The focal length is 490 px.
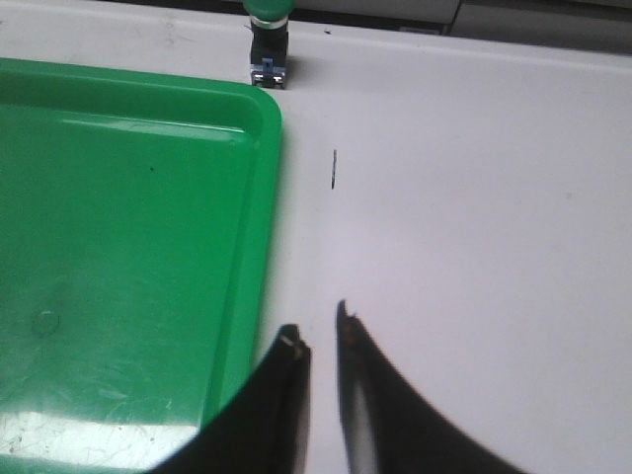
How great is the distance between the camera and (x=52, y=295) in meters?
0.31

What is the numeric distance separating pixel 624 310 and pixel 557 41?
27.5 centimetres

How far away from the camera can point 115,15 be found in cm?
44.9

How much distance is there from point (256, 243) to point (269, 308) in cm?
4.5

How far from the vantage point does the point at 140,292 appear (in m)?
0.32

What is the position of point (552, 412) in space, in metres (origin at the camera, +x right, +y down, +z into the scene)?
(0.149, 0.116, 0.304)

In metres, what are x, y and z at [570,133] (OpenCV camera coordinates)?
(0.222, -0.079, 0.423)

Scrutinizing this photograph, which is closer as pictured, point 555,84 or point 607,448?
point 607,448

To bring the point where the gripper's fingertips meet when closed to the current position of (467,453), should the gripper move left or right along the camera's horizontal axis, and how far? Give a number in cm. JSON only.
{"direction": "right", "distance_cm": 1.7}

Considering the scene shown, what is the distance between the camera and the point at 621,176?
404 millimetres

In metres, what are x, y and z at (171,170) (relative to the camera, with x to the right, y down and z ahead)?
(-0.107, -0.042, 0.368)

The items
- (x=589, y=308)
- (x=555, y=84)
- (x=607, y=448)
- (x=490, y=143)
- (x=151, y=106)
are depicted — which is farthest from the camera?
(x=555, y=84)

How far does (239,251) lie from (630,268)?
286mm

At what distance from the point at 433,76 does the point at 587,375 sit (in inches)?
10.78

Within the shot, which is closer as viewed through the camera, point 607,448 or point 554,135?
point 607,448

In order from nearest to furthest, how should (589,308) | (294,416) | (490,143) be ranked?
(294,416) → (589,308) → (490,143)

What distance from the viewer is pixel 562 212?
0.38m

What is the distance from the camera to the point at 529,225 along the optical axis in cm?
37.3

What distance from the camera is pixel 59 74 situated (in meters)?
0.36

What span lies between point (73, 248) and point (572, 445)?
341 mm

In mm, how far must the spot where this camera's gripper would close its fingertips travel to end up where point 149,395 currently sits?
212

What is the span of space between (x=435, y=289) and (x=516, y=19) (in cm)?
28.6

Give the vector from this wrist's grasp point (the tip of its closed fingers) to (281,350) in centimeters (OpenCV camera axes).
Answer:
(-1.0, -0.2, 0.0)

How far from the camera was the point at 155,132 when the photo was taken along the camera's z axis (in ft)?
1.26

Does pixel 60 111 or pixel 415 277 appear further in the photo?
pixel 60 111

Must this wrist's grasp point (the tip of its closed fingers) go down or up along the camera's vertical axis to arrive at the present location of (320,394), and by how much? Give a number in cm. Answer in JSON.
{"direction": "down", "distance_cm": 7.2}

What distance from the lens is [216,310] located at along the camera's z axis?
1.045ft
